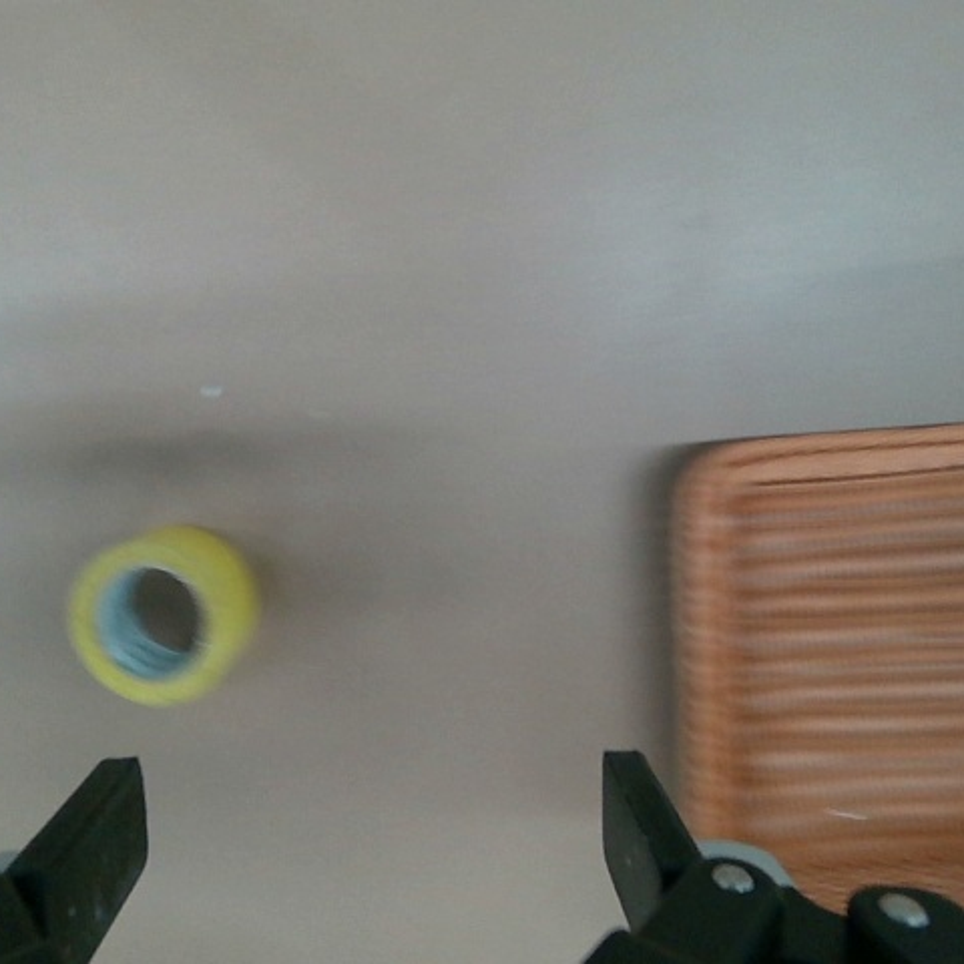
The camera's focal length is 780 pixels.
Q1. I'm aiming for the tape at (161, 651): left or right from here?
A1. left

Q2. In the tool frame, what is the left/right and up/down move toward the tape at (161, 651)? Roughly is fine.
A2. 17 cm left and 10 cm down

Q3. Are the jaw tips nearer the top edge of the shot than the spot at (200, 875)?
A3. yes

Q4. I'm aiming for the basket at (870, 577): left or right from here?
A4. right

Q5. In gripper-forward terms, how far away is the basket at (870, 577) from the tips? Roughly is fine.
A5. 32 cm

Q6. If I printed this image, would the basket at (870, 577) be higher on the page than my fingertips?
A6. yes

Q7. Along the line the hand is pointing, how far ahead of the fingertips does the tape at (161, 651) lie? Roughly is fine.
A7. 36 cm

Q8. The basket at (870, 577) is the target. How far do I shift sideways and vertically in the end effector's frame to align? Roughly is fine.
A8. 29 cm right and 4 cm down

